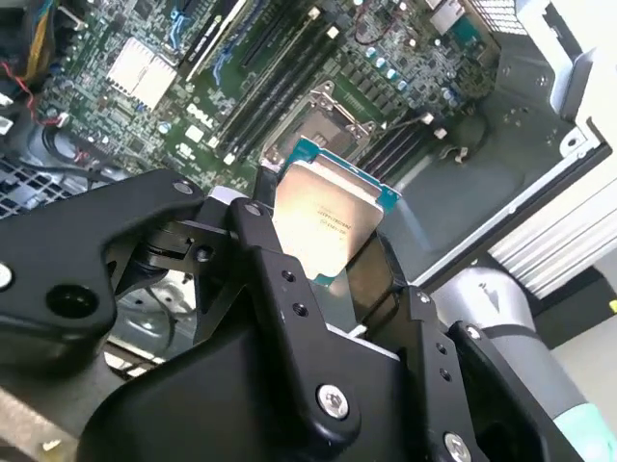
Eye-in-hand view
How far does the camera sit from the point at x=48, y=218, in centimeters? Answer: Approx. 7.0 cm
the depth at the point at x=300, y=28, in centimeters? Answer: Approx. 31.7 cm
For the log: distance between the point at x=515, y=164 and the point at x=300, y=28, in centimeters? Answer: Approx. 20.2 cm
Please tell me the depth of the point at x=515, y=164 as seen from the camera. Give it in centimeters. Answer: Approx. 27.5 cm
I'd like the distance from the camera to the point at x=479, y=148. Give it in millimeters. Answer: Approx. 327 mm
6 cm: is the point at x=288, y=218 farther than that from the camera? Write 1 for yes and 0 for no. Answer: 1
